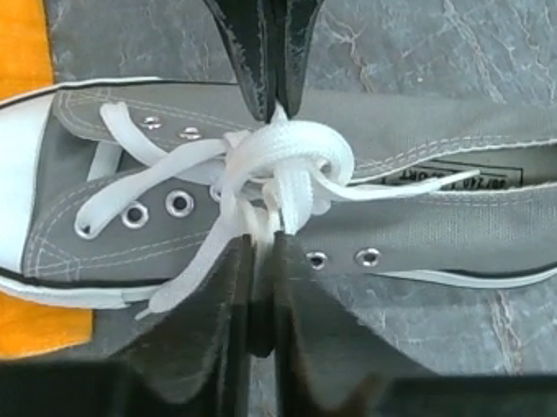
Relative to the gripper in the camera image, which side does the shoe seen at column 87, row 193 occupy, right or left?

left

Tapping the shoe on its right edge sends it which way, toward the centre or away from the centre of the image?

away from the centre

